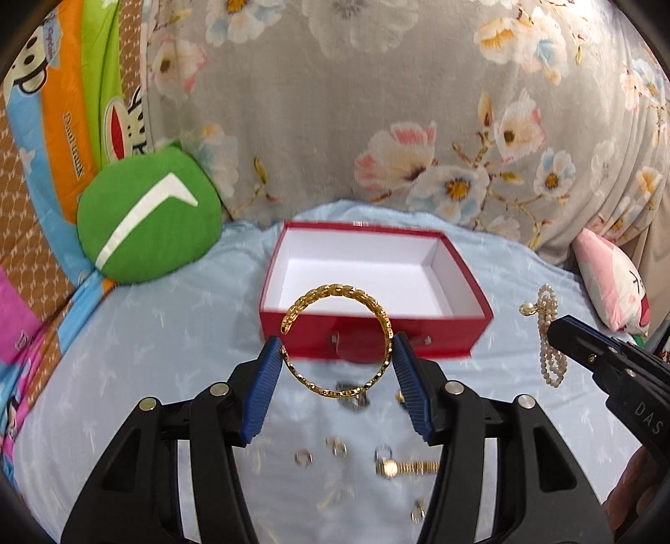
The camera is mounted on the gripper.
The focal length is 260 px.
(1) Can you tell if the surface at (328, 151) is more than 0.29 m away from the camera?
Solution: yes
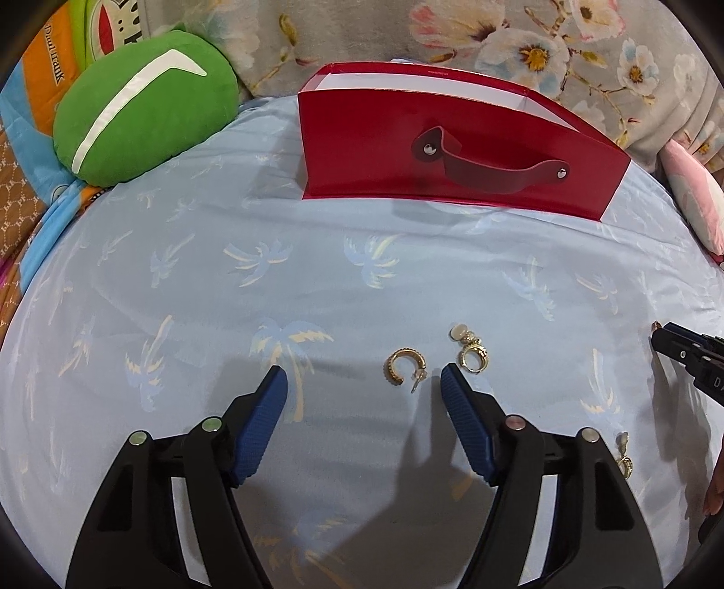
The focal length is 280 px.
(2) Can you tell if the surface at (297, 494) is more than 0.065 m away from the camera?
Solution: yes
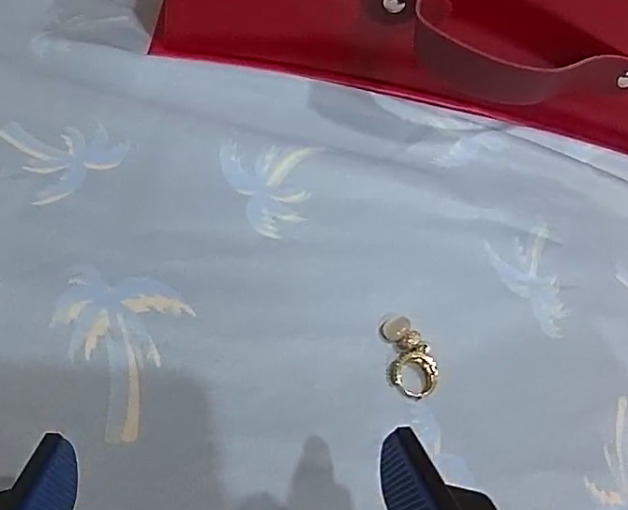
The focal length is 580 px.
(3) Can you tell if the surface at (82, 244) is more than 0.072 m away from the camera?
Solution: yes
